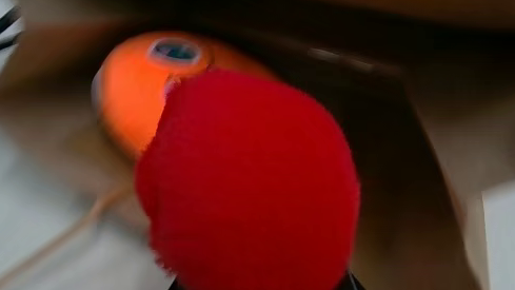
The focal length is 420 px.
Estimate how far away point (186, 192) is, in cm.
6.3
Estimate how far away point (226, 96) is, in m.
0.07
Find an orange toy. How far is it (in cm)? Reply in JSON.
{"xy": [132, 82], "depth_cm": 16.8}
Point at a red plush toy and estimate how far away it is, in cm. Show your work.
Location: (246, 182)
Edges: (148, 215), (340, 278)
Apparent span = √((340 − 148)² + (278 − 215)²) = 202 px
Physical span ≈ 3.2 cm
Depth = focal length × physical span ÷ apparent span = 420 × 3.2 ÷ 202 = 6.7 cm
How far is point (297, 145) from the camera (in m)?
0.06
